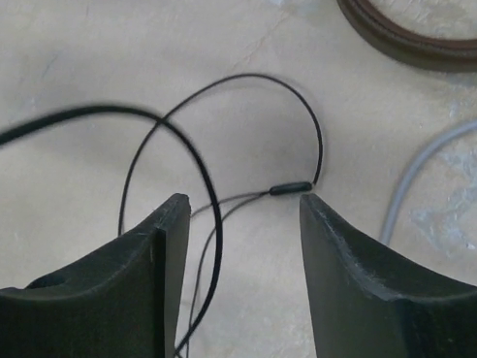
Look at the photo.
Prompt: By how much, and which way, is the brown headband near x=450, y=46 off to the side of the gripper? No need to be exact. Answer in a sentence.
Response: To be in line with the brown headband near x=450, y=46, the fingertips should slide 0.10 m right.

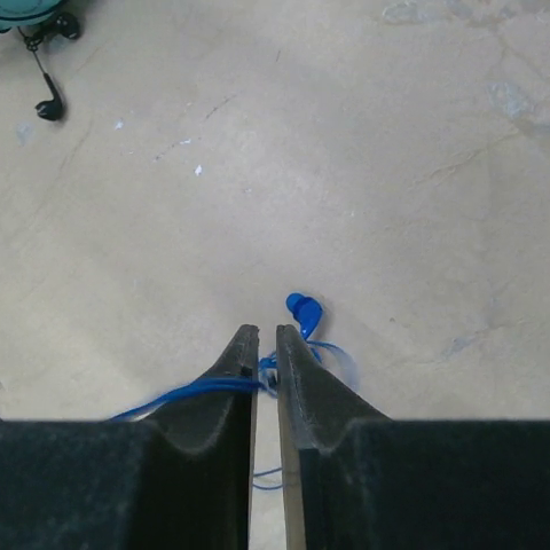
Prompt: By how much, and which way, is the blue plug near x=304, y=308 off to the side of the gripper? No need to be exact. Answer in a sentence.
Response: To be in line with the blue plug near x=304, y=308, the fingertips should slide 0.02 m right.

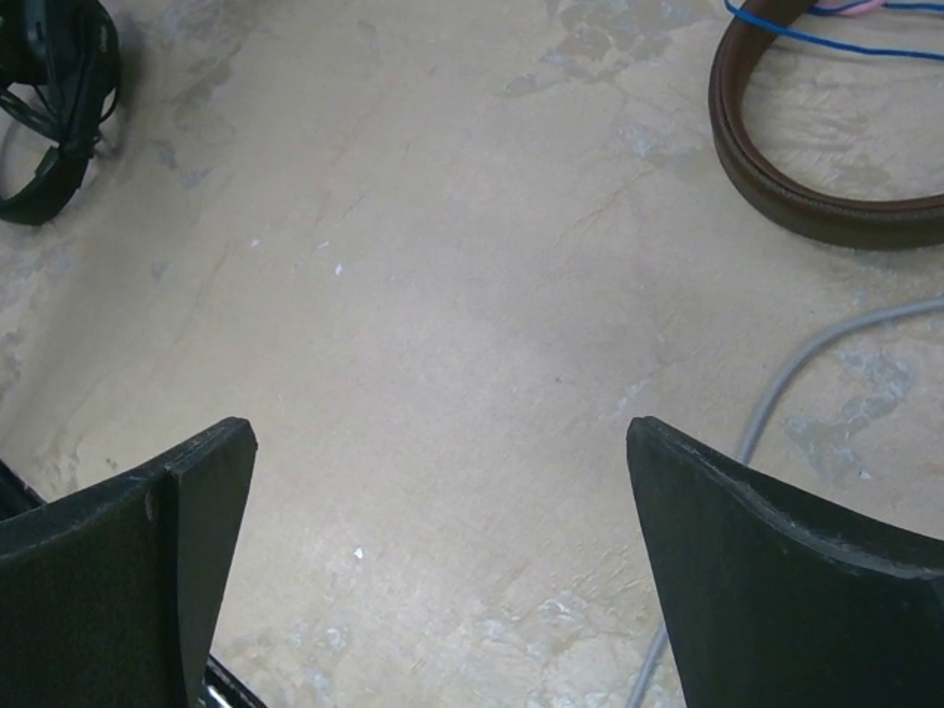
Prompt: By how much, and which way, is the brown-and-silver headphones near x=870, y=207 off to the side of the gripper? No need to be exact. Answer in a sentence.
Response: To be in line with the brown-and-silver headphones near x=870, y=207, the fingertips should slide 0.17 m right.

